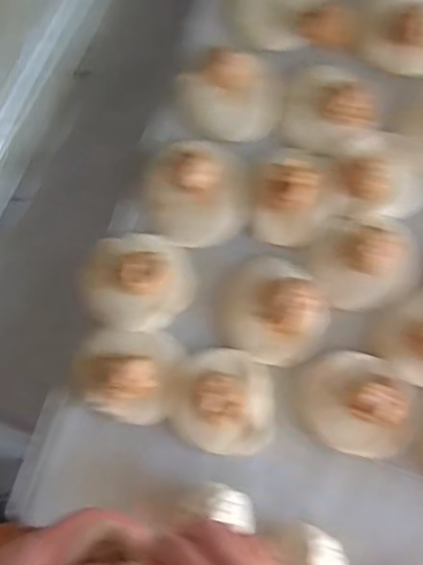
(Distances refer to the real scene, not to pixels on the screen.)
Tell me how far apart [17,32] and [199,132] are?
0.624 ft

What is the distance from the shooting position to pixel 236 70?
0.633 m

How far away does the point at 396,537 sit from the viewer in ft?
1.927

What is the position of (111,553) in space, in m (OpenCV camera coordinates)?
(-0.064, 0.174, 0.425)

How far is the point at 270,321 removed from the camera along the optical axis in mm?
582

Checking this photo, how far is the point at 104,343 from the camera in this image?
23.10 inches

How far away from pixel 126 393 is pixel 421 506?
0.891 ft

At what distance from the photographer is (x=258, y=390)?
58.0 centimetres

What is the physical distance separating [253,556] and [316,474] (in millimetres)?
190

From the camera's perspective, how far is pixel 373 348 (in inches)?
23.99

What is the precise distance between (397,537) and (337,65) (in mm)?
427

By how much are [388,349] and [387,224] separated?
0.110 metres

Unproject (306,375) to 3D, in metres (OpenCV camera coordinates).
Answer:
(0.083, 0.082, 0.606)

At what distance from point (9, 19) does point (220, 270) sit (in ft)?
0.936

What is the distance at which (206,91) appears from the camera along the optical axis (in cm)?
63.3

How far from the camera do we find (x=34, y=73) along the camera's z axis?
22.94 inches

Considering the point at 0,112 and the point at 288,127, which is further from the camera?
the point at 288,127

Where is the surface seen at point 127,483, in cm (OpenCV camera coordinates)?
(-7.4, 17.6, 58.1)

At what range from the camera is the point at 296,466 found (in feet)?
1.940
